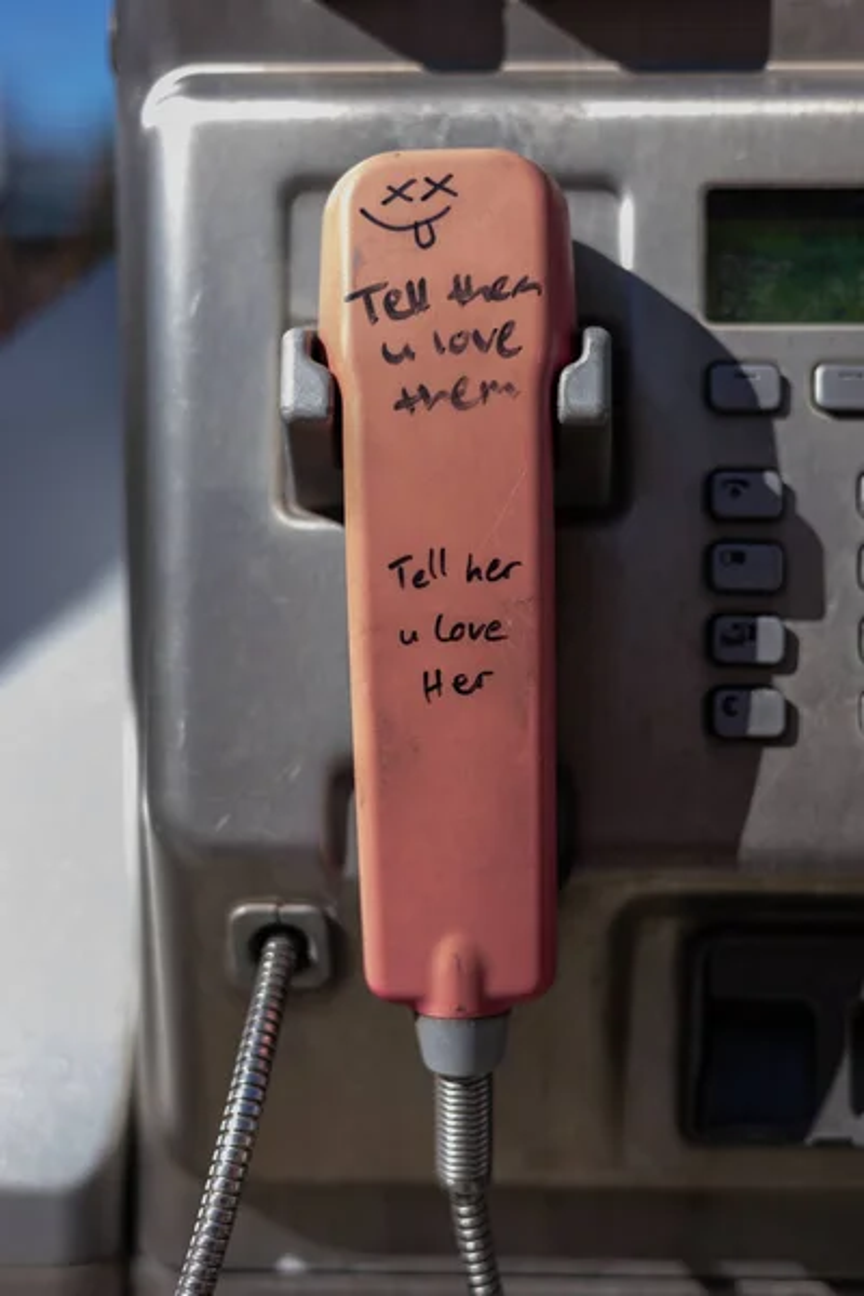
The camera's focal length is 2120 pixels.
Longest side of the metal bracket located at (x=571, y=417) — how long?
~3.1 inches
Longest side of the red handset — how long?
~8.3 inches
Ignore everything else; how wide is the coiled metal cable located at (x=238, y=1117)?
~0.3 inches
